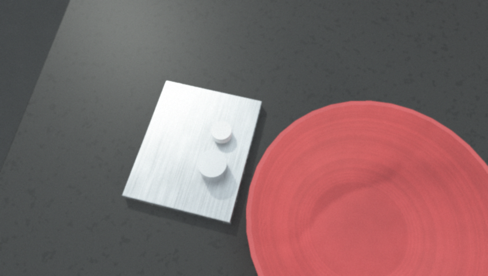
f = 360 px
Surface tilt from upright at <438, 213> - 46°
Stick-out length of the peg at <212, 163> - 1.4 cm
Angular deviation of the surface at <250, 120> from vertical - 90°
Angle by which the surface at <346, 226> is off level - 0°
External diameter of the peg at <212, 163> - 2.2 cm
